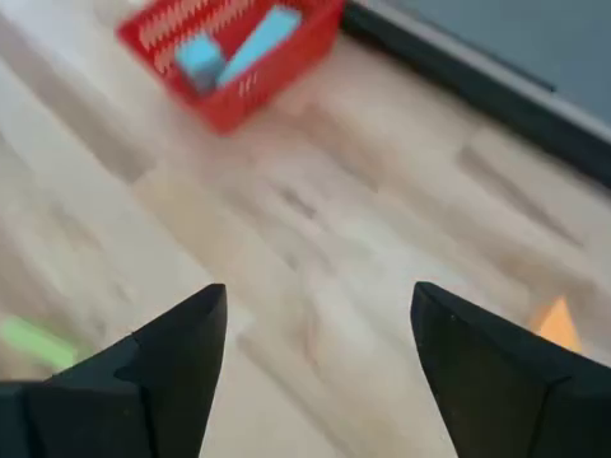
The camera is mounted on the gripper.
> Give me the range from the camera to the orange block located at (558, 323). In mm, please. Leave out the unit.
231
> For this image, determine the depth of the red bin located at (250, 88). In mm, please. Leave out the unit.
303
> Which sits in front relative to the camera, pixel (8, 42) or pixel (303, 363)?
pixel (303, 363)
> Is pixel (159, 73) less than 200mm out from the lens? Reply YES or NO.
NO
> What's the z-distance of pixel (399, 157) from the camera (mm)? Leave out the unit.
309
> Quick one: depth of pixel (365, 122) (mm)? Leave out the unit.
323
